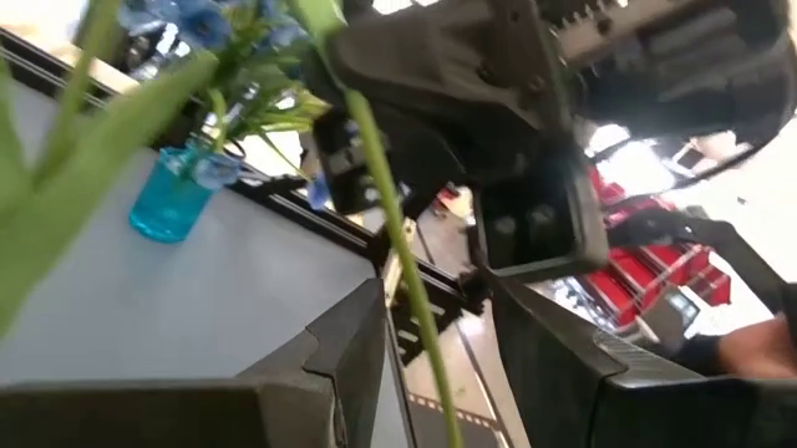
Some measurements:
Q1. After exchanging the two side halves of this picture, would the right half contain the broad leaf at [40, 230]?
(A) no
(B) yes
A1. (B)

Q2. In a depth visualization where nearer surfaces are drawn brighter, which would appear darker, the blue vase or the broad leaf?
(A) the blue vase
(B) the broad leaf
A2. (A)

